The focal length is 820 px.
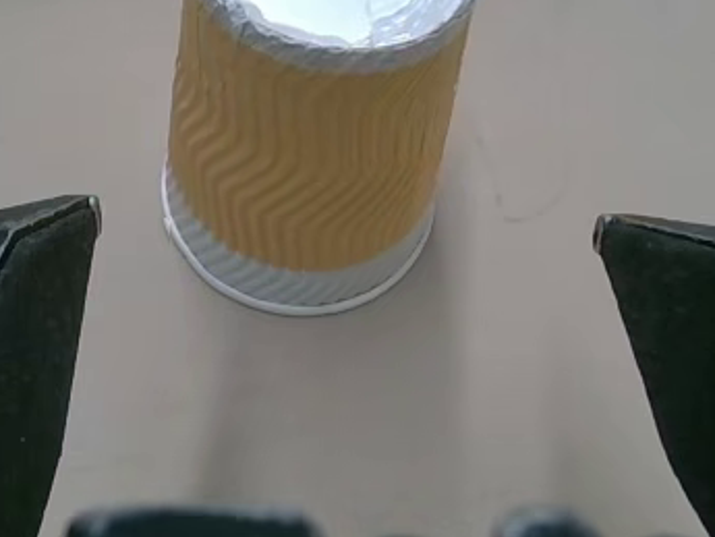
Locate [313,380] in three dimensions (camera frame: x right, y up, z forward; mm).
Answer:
(-10, -24, 180)

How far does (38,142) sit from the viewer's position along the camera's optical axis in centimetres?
19.6

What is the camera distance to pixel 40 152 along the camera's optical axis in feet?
0.64

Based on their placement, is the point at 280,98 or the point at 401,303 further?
the point at 401,303

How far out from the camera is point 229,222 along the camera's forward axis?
0.17 m

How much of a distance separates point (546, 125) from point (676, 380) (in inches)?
5.53

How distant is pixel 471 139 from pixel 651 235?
0.410ft

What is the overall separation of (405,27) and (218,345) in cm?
8.3

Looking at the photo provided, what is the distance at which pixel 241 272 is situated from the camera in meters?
0.17

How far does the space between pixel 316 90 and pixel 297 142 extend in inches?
0.49

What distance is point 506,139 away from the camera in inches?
8.55

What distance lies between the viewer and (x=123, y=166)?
0.643 feet

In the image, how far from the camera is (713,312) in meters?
0.08

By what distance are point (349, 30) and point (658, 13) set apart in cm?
15.5

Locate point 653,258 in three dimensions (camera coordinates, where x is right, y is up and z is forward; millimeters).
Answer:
(33, 1, 94)

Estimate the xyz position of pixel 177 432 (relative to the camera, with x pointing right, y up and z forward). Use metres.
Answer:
(-0.037, -0.033, 0.170)

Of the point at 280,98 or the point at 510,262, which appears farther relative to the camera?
the point at 510,262

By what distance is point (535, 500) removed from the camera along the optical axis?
0.17 meters

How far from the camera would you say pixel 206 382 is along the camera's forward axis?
176mm

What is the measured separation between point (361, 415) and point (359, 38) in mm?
83
